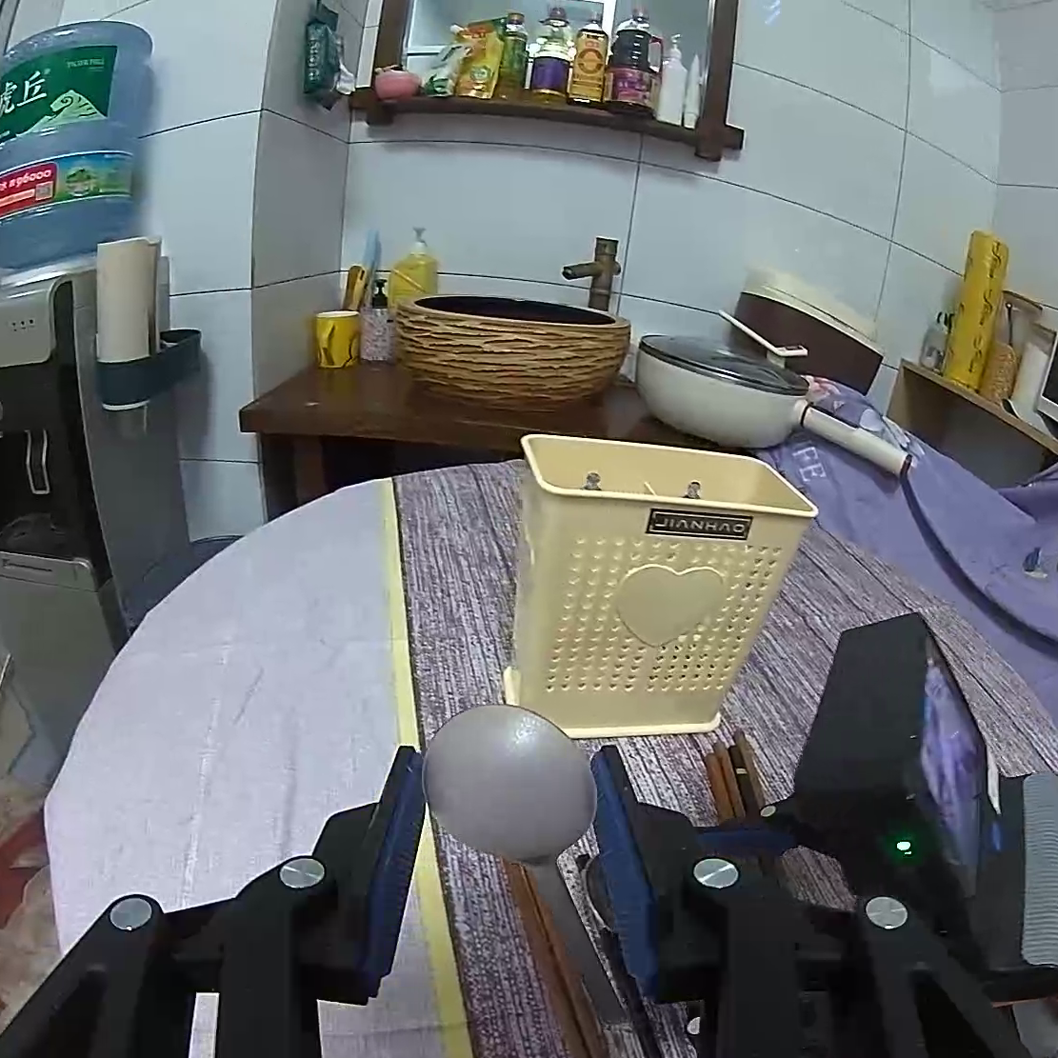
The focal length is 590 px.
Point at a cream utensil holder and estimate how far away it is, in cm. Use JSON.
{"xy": [650, 557], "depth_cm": 26.4}
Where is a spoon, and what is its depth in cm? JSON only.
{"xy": [508, 785], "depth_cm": 11.4}
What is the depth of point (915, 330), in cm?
101.3
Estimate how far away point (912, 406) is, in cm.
109.8
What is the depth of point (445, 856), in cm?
26.3
